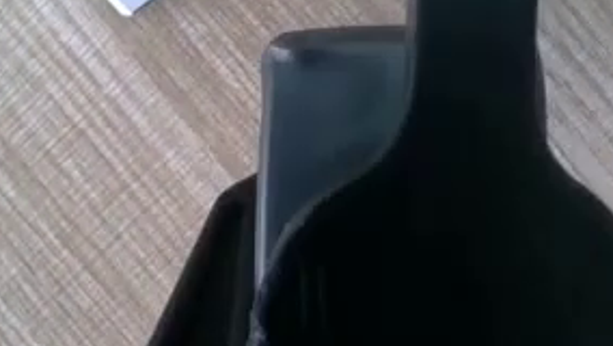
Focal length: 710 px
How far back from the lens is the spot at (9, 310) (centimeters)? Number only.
20.4
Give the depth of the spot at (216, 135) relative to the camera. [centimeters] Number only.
19.8
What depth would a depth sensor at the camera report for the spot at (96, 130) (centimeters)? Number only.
20.0
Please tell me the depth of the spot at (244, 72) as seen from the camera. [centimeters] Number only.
19.8
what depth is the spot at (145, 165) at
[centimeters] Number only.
20.0
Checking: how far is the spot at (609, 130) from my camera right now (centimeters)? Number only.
19.2
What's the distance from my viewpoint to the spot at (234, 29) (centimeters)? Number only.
19.8
